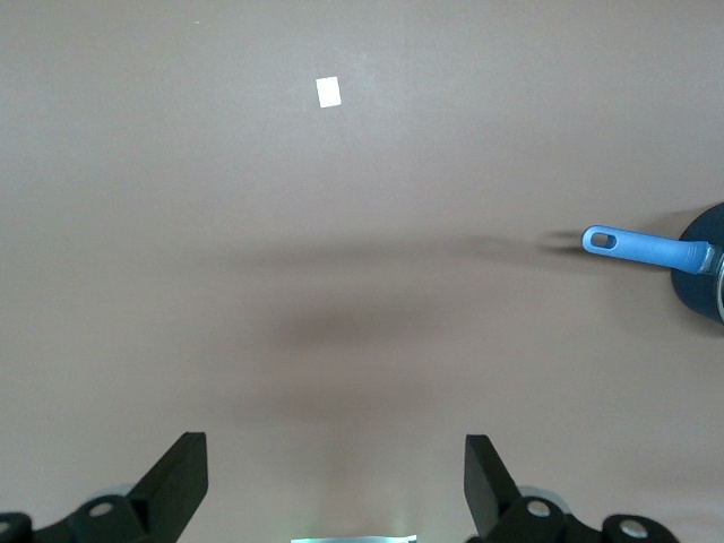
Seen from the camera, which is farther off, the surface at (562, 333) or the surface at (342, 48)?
The surface at (562, 333)
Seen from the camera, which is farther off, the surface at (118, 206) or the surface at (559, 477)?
The surface at (559, 477)
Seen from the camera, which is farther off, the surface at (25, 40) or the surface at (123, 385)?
The surface at (123, 385)
